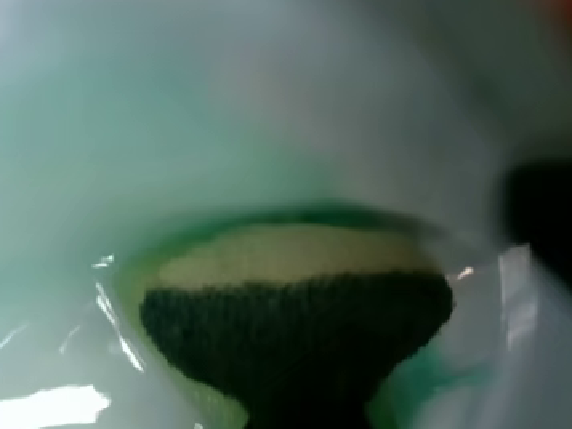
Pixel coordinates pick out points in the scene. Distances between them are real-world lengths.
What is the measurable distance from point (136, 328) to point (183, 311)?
0.43 inches

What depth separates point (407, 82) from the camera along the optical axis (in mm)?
80

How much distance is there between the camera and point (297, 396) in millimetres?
79

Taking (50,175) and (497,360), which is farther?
(497,360)

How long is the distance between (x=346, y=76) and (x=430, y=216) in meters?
0.03

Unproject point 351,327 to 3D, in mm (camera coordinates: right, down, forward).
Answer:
(10, 17, 80)

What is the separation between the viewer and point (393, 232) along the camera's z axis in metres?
0.09

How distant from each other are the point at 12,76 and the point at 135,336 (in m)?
0.04

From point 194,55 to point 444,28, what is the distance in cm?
3.8

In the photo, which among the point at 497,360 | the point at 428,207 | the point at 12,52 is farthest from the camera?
the point at 497,360

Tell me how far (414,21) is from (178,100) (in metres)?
0.04

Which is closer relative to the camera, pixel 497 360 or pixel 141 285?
pixel 141 285

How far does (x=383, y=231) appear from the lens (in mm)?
88

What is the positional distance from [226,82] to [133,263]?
32 millimetres

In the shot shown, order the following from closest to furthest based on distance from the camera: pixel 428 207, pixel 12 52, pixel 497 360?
pixel 12 52 < pixel 428 207 < pixel 497 360

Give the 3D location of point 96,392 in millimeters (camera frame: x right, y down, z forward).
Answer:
(-33, 31, 91)

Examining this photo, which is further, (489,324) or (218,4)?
(489,324)

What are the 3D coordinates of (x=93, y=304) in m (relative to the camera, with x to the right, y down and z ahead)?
(-0.031, 0.015, 0.085)

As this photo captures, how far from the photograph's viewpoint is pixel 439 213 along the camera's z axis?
9.0 centimetres

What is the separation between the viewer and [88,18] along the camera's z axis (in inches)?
2.71

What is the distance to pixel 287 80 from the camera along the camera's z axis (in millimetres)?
77

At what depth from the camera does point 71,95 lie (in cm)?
7.2

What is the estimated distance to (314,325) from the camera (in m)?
0.08
